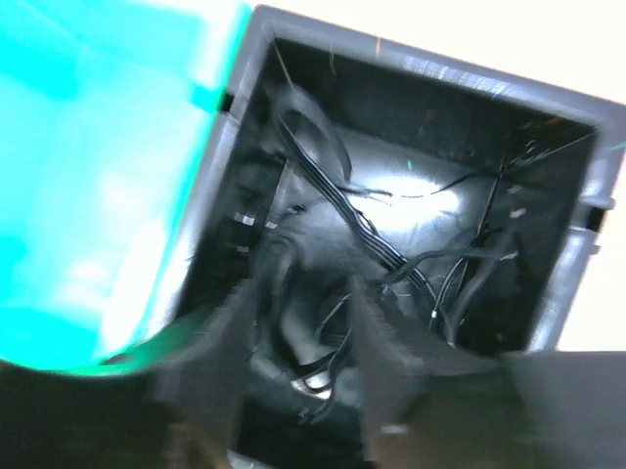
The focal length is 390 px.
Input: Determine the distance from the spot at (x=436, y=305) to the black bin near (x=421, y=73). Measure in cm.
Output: 10.6 cm
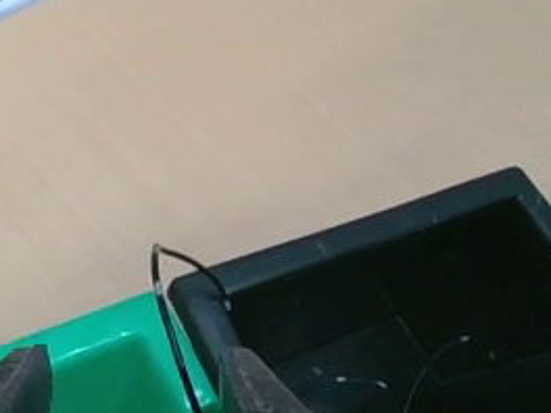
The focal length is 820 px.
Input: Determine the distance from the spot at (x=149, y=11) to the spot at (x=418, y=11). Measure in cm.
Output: 13.2 cm
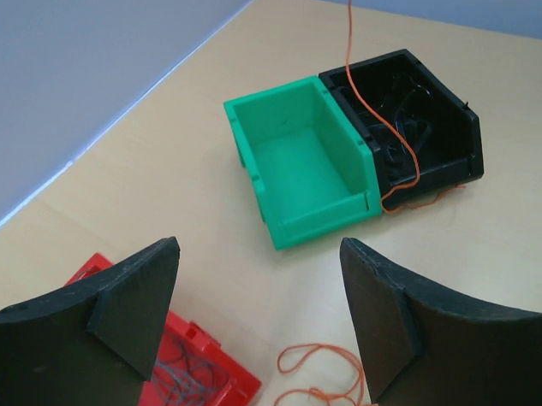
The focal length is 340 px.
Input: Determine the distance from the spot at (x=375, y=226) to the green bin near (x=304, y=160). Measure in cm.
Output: 12.4 cm
